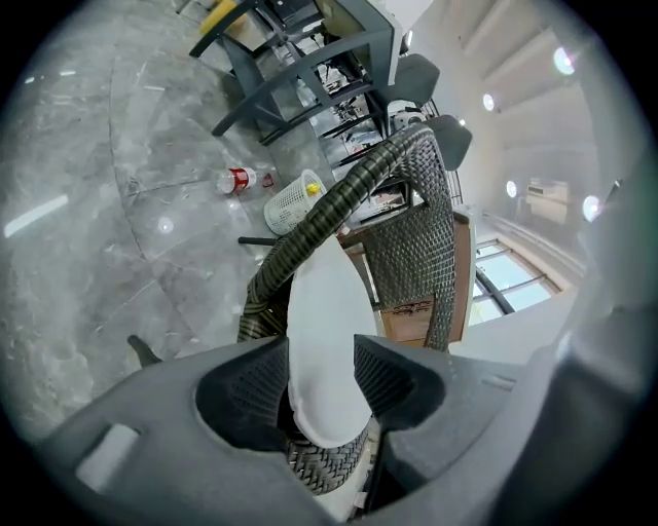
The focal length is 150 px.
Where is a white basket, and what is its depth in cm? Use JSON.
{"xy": [292, 202], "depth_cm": 58.5}
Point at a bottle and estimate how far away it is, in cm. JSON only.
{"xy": [238, 181], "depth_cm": 48.3}
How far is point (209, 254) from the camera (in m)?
0.42
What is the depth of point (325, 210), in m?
0.09
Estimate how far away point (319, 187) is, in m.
0.56
